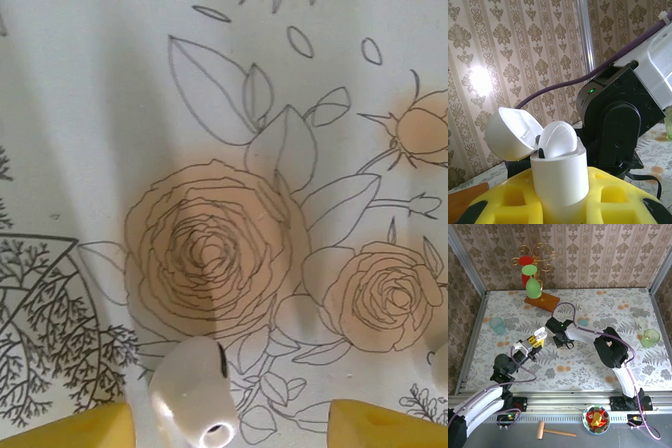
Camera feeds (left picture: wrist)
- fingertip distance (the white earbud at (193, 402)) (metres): 0.013
